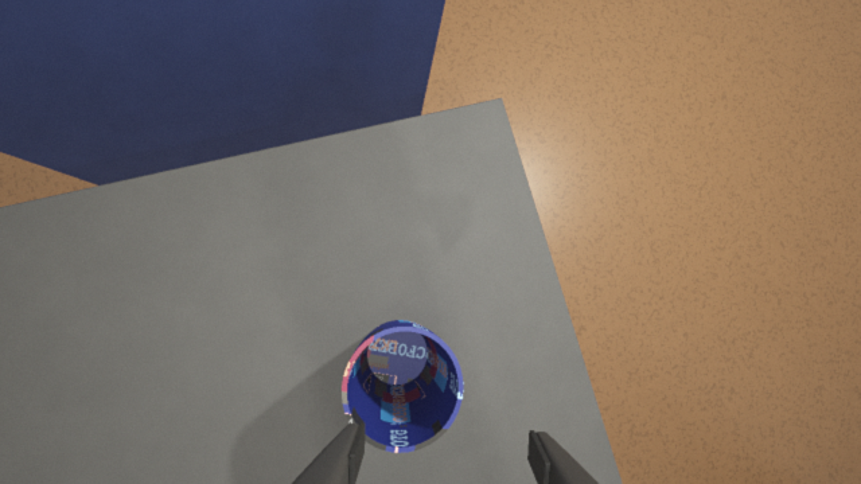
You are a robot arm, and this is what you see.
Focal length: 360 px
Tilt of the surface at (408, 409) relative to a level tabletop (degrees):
86
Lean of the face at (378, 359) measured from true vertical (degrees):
90
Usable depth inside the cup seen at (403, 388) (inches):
5.5
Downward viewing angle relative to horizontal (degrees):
80
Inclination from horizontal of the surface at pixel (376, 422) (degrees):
88
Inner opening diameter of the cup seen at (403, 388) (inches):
3.4
